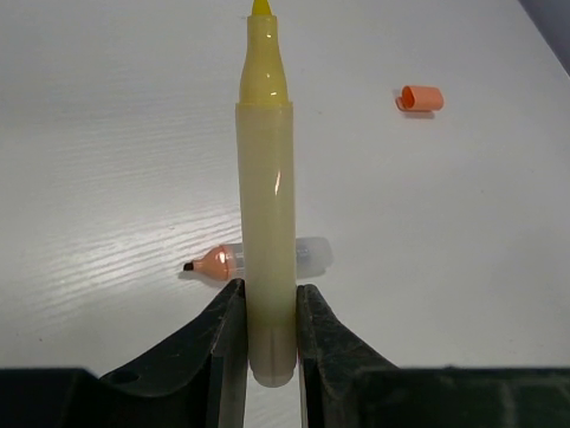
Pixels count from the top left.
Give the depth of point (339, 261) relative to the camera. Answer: roughly 33.1 cm
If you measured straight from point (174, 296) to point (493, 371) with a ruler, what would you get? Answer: roughly 25.4 cm
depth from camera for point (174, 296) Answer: roughly 27.2 cm
